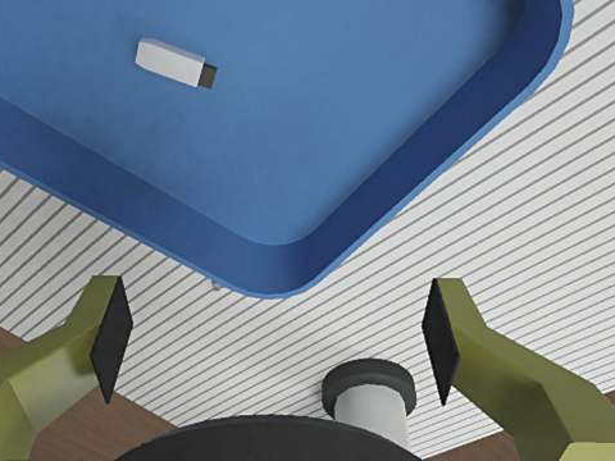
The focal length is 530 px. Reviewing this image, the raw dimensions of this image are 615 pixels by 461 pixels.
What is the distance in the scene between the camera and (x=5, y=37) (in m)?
0.306

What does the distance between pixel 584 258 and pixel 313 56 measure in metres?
0.261

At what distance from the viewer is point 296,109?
0.334 m

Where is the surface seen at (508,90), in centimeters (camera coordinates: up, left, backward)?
(7.3, -10.4, -28.1)

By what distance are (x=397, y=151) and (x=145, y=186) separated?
17.3 centimetres

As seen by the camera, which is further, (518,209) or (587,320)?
(587,320)

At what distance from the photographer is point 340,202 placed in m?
0.379

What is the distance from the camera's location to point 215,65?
0.316 meters

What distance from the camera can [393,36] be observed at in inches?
12.00

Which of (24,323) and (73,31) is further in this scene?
(24,323)

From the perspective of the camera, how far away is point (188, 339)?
48.1cm

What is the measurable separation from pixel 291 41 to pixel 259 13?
0.024m

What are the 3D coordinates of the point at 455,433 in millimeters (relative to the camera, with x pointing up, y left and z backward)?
(-215, -156, -570)

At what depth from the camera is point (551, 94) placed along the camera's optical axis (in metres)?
0.329

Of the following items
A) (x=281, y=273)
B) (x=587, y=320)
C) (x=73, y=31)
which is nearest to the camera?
(x=73, y=31)

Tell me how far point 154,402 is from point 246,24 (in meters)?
0.403

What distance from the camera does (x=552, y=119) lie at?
1.116ft
